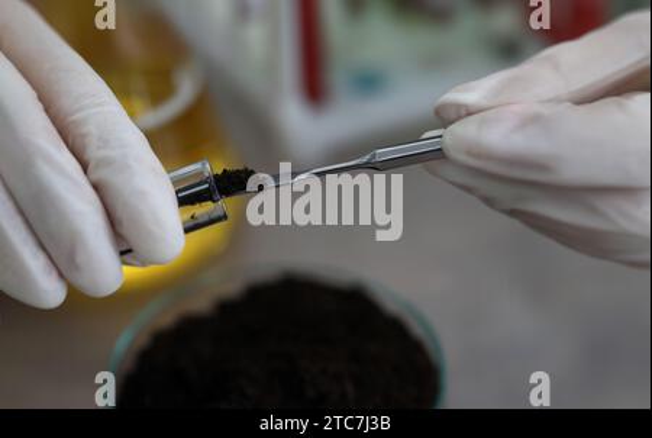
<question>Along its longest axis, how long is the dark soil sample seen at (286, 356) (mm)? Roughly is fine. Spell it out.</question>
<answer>Eighty-one millimetres.</answer>
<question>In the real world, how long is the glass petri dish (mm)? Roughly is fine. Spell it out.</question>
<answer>Eighty-seven millimetres.</answer>
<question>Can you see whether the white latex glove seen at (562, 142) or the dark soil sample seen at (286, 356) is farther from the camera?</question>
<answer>The dark soil sample.</answer>
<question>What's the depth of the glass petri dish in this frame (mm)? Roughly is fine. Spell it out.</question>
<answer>Three hundred seventy-five millimetres.</answer>
